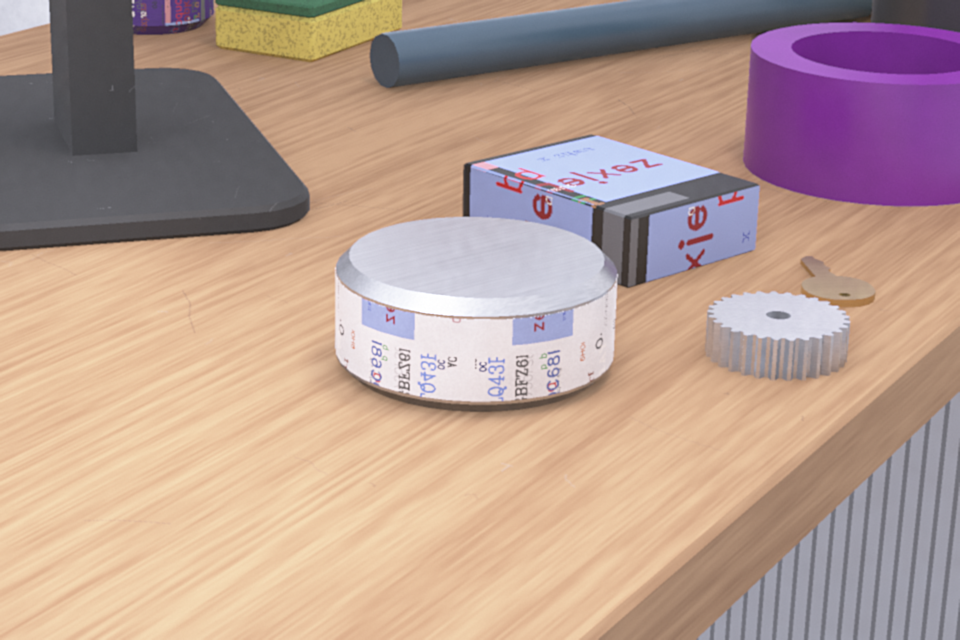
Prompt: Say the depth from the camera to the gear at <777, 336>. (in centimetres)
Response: 64.6 cm

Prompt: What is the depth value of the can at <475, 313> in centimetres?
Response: 60.6 cm

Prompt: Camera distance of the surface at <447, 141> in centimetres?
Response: 89.4 cm

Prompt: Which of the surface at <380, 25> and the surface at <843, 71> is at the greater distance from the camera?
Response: The surface at <380, 25>

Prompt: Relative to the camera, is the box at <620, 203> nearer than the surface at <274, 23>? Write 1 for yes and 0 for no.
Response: 1

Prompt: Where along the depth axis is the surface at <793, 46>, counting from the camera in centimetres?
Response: 86.8 cm

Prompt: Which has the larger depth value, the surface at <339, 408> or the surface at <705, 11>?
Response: The surface at <705, 11>

